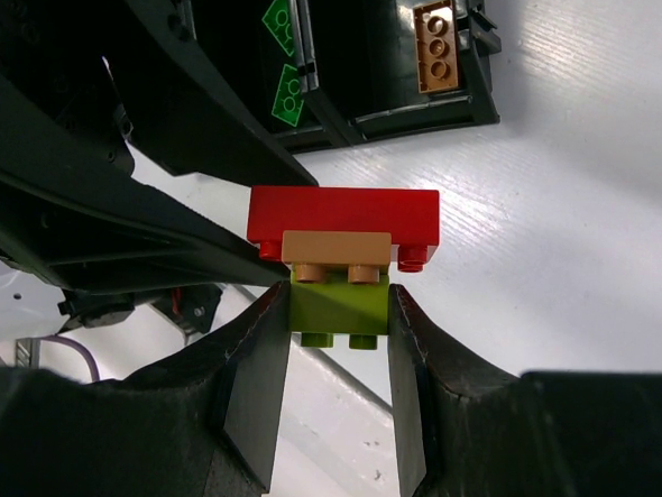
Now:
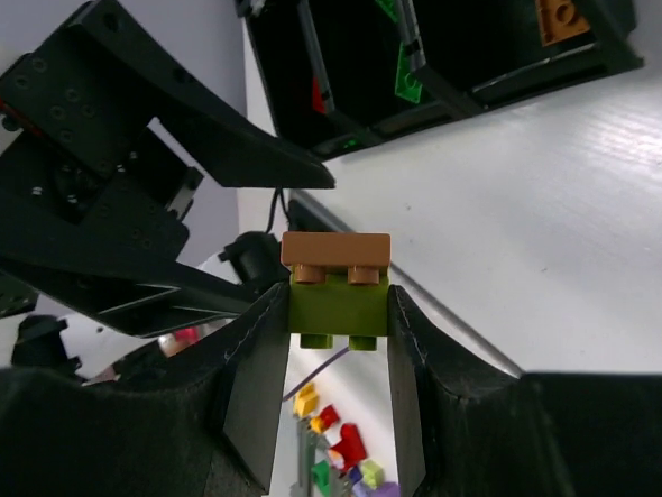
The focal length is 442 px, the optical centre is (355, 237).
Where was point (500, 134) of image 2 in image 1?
[371, 166]
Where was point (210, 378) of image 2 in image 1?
on the gripper
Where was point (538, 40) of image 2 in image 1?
[414, 88]
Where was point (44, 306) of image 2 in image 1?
out of view
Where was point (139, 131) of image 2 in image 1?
moved
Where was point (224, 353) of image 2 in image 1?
on the gripper
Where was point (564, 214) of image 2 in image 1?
hidden
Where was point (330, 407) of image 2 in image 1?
hidden
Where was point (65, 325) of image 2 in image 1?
out of view
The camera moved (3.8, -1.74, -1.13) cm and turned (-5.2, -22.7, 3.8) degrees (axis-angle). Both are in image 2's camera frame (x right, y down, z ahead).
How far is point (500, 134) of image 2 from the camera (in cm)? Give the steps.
Same point in image 1: (371, 166)
Lens distortion: small
Without the rotation = (371, 166) rotated by (5.2, 22.7, -3.8) degrees = (554, 107)
Disparity in x = 554 - 500 = 54 px
Pixels from centre = 554 - 355 = 199 px
Depth = (focal length * move right - pixels from centre * move ahead) / disparity = (442 * 3.8 - 199 * (-1.13)) / 54 = (1679.6 - (-224.87)) / 54 = 1904.47 / 54 = 35.3 cm
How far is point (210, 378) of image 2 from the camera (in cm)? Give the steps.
Same point in image 1: it moves with the camera, so can't triangulate
Depth ~ 7.0 cm
